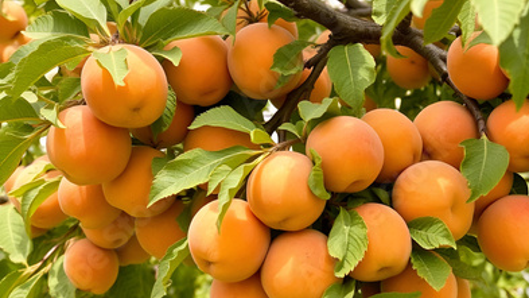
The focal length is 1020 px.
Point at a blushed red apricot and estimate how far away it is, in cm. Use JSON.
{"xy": [131, 92], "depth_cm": 53.4}
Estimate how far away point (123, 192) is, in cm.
58.1
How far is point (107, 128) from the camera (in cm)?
56.5
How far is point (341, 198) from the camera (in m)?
0.562
